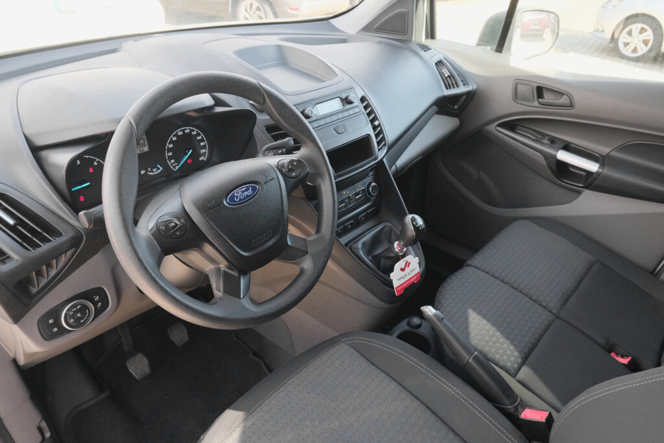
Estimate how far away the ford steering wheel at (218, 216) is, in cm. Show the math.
Edges: (218, 72), (220, 330)
Real span ≈ 39.3 cm
Span in pixels = √((220 - 218)² + (330 - 72)²) = 258 px
Focal length ≈ 460 px
Distance = focal length × real span / span in pixels = 460 × 39.3 / 258 = 70.1 cm
